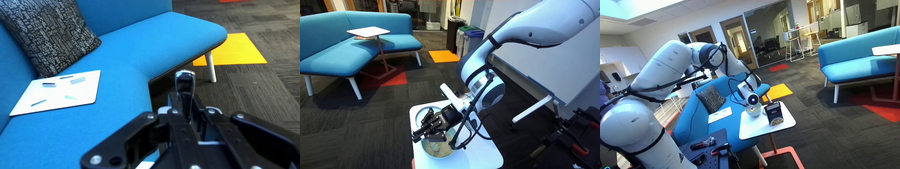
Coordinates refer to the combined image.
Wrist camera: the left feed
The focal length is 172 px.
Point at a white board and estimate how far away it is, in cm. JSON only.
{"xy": [60, 91], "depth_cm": 68.7}
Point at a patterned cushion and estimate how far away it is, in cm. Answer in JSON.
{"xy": [50, 35], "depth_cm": 77.3}
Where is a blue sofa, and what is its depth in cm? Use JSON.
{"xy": [126, 93], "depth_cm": 64.5}
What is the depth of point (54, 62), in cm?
78.2
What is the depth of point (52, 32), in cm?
78.2
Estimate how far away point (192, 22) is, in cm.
113.7
